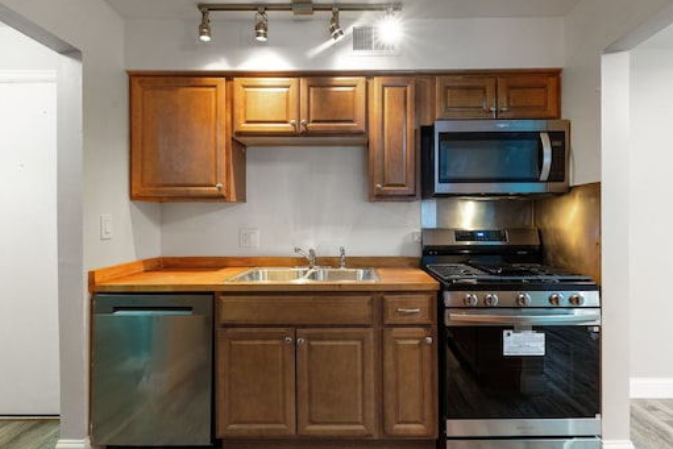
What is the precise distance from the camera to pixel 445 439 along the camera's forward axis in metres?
2.23

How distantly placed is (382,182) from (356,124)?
1.20 ft

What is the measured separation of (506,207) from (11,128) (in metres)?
3.07

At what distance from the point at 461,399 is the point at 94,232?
202cm

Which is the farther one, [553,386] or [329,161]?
[329,161]

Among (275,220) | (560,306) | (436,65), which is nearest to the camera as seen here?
(560,306)

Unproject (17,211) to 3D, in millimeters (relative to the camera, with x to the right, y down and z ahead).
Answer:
(-1898, -80, 2787)

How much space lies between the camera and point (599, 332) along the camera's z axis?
2191mm

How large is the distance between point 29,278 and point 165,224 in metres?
0.82

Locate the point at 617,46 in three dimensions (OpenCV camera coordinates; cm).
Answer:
(134, -85, 212)

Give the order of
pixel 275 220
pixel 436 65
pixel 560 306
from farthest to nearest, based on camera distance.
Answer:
1. pixel 275 220
2. pixel 436 65
3. pixel 560 306

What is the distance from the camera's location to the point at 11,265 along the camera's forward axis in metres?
2.79

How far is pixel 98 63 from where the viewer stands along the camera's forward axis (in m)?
2.39

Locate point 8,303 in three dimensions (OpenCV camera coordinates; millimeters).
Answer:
(-1956, 471, 2798)

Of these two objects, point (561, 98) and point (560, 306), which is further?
point (561, 98)

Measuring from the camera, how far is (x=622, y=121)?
2174mm

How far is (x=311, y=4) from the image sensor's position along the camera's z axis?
94.4 inches

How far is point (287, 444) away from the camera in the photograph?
239 centimetres

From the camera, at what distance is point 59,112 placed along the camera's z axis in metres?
2.28

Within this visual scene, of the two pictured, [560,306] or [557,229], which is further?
[557,229]

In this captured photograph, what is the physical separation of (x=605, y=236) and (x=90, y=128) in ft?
8.61

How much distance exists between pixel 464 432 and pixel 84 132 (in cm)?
237

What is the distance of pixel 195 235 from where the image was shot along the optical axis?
3.04m
